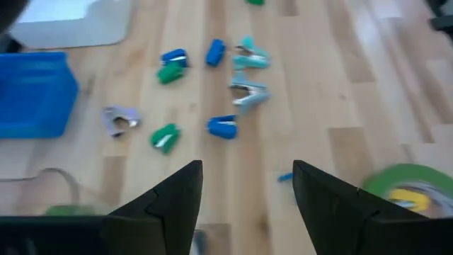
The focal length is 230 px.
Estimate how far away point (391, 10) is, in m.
0.408
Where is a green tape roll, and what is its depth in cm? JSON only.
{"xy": [400, 173], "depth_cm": 25.2}
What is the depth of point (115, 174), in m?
0.286
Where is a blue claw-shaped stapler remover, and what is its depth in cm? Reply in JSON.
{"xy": [258, 95], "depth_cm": 31.5}
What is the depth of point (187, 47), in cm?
38.1
